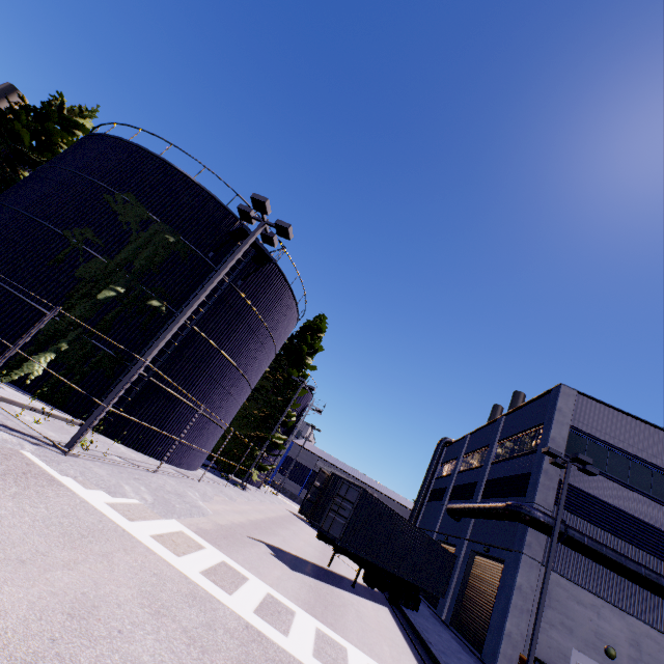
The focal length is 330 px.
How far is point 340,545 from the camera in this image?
13.8 metres

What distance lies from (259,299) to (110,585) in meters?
15.9

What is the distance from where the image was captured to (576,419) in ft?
65.1

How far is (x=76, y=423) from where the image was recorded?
1317 centimetres

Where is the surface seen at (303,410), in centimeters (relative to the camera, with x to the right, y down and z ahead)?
(-353, 970, 4112)

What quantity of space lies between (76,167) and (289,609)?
2089 cm

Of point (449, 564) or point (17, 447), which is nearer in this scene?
point (17, 447)

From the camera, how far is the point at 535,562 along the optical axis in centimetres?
1638

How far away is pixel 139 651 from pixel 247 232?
15652mm

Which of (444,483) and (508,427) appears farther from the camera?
(444,483)

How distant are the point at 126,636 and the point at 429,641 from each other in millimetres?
12785

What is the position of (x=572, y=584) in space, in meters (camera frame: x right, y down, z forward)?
(11.68, 12.28, 16.14)

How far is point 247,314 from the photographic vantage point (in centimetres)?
1914

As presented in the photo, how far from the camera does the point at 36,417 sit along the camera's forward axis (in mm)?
10859

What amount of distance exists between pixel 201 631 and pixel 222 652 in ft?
1.48

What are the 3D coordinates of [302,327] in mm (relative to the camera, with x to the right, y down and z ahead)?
(-3050, -482, 34250)

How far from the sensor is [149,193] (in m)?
16.5

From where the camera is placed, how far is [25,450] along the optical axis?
26.0ft

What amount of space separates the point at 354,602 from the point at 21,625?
1268 cm

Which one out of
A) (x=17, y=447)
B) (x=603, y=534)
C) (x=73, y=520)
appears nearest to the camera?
(x=73, y=520)

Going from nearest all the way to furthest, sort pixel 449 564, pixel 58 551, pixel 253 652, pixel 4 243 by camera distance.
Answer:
pixel 58 551 → pixel 253 652 → pixel 4 243 → pixel 449 564

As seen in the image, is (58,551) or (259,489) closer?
(58,551)

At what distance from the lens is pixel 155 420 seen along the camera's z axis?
15.9m
